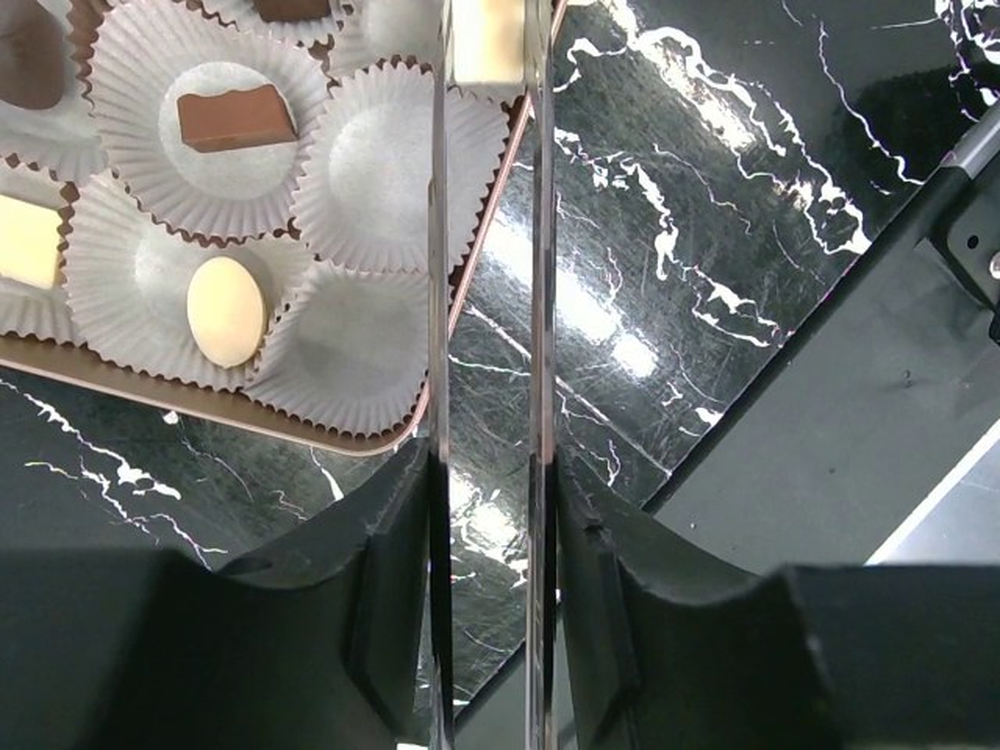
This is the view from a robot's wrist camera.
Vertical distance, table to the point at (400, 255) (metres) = 0.017
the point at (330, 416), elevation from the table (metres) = 0.034
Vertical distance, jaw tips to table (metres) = 0.118
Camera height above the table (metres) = 0.256
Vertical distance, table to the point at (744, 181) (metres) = 0.000
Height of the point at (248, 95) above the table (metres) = 0.019
